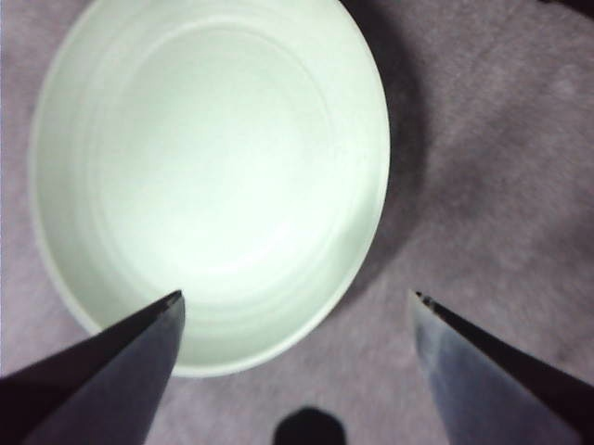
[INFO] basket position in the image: Not in this picture
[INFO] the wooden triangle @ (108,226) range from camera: Not found
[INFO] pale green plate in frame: 1
